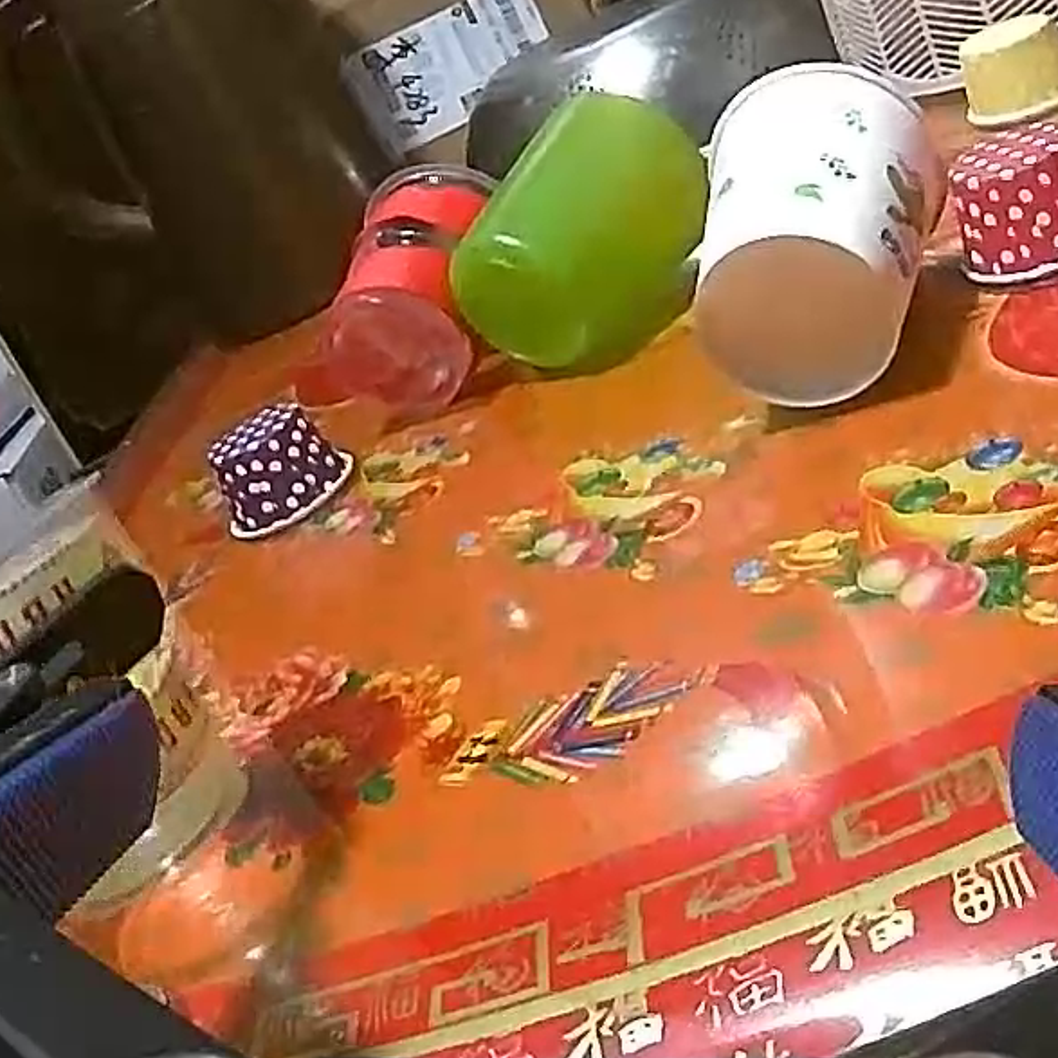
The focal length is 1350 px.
Name the side of the white paper cup located at (813, 237) where the brown jug is, right or left.
left
Viewing this image upside down (turned, not mirrored), which side of the brown jug is the white paper cup located at (813, 237) on, left or right?
left
